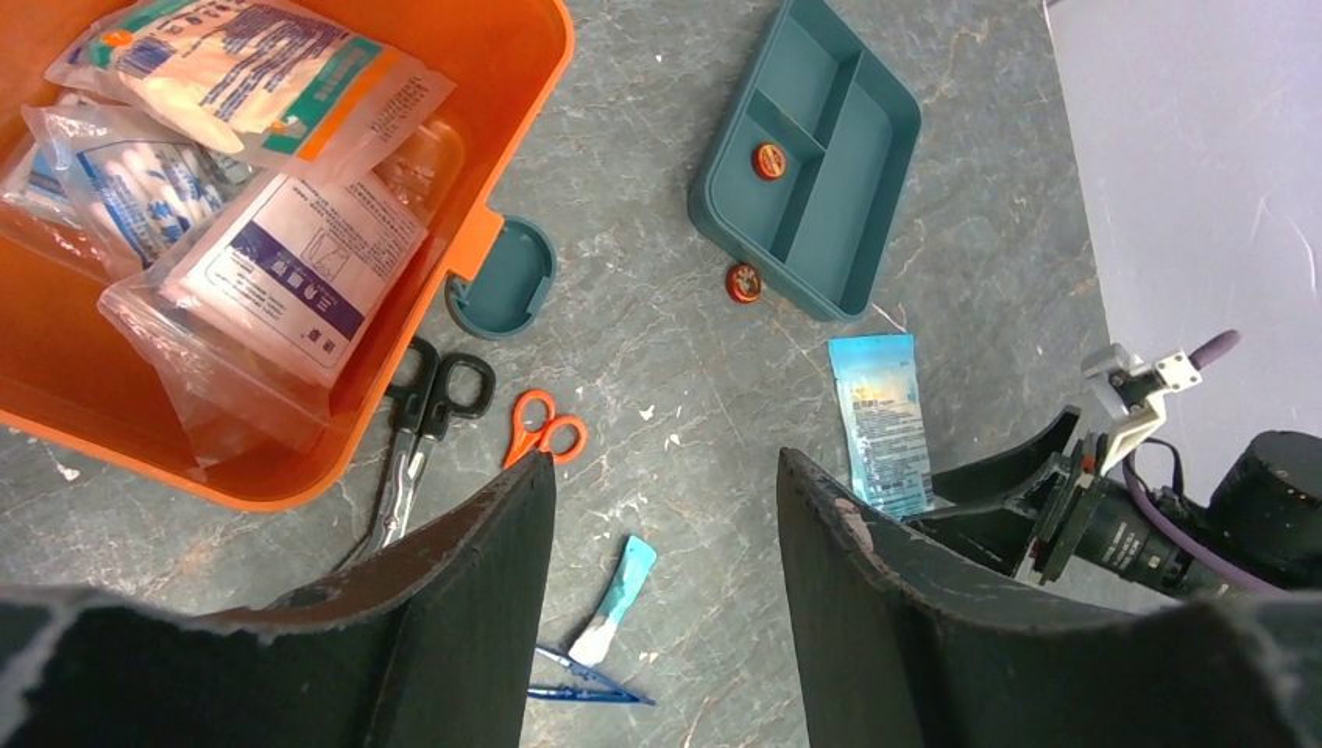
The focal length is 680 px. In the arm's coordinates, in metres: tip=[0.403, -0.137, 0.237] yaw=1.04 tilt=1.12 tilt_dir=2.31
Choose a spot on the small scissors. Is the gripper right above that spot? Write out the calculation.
Small scissors: pixel (424, 413)
Spot straight below the gripper: (433, 474)
Offset right in the picture ≈ -0.006 m
Offset up in the picture ≈ 0.030 m
Picture right, in the arm's axes = (cos(yaw), sin(yaw)) = (cos(1.04), sin(1.04)) = (0.506, 0.862)
Picture up, in the arm's axes = (-sin(yaw), cos(yaw)) = (-0.862, 0.506)
Move = offset right × picture right + offset up × picture up = -0.006 × (0.506, 0.862) + 0.030 × (-0.862, 0.506) = (-0.029, 0.010) m
New position = tip + move = (0.403, -0.137) + (-0.029, 0.010) = (0.374, -0.127) m
Distance to move = √((-0.029)² + 0.010²) = 0.031 m
Lined up (within 0.02 m)? 0.031 ≥ 0.02, so no
